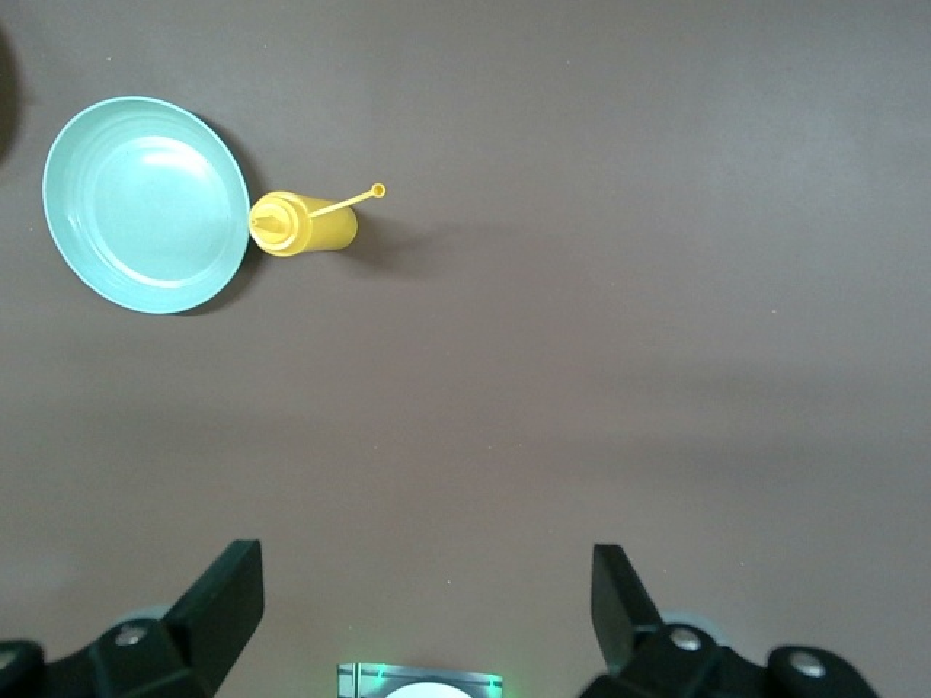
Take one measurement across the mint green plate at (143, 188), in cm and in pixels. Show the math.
Real size ≈ 19.9 cm
Edges: (145, 98), (145, 311)
Size in pixels = 311 − 98 = 213 px
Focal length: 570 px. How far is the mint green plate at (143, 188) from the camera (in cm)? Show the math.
Depth = focal length × real size / size in pixels = 570 × 19.9 / 213 = 53.3 cm
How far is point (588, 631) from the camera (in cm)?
64.6
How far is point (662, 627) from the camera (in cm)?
10.9
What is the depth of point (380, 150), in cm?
53.1
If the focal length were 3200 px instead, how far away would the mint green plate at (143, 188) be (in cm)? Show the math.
Depth = focal length × real size / size in pixels = 3200 × 19.9 / 213 = 299.0 cm
